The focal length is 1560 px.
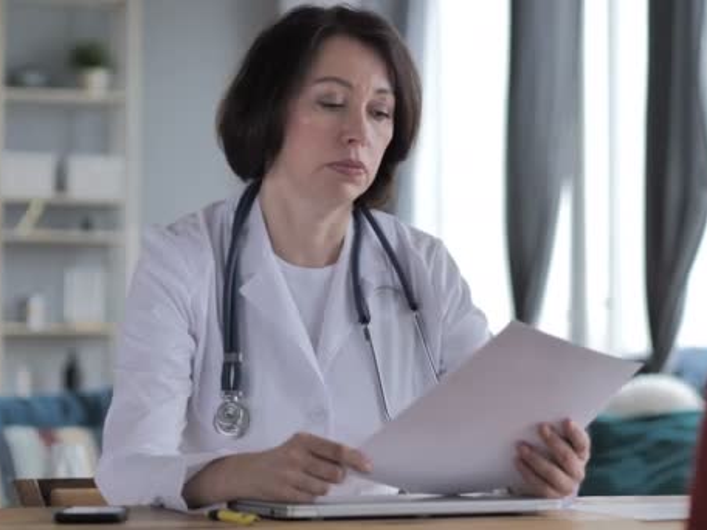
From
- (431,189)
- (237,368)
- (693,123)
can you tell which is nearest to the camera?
(237,368)

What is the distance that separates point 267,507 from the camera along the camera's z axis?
1.74 metres

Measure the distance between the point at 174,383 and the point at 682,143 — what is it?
7.92ft

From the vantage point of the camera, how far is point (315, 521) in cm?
169

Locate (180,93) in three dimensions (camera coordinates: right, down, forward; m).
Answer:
(-0.78, -0.78, 7.05)

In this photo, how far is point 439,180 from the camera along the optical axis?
598cm

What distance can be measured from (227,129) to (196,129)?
183 inches

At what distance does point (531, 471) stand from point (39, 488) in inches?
29.7

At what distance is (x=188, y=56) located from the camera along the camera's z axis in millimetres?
7088

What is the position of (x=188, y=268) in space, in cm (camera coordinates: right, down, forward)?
(-23, 1, 218)

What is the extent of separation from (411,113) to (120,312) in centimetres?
455

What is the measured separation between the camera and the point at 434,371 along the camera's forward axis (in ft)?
7.67

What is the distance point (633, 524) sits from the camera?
1712mm

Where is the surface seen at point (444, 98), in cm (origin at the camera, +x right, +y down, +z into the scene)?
(35, -64, 596)

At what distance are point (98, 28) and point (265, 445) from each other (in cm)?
512

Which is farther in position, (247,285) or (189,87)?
(189,87)

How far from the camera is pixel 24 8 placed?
6.92 m

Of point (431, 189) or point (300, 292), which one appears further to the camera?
point (431, 189)

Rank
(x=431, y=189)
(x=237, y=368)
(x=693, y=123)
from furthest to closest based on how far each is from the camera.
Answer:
(x=431, y=189) > (x=693, y=123) > (x=237, y=368)

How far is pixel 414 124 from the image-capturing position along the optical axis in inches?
97.3

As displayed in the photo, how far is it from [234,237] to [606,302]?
289 centimetres

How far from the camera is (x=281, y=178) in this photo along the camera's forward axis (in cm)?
237

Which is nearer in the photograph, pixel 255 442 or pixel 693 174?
pixel 255 442
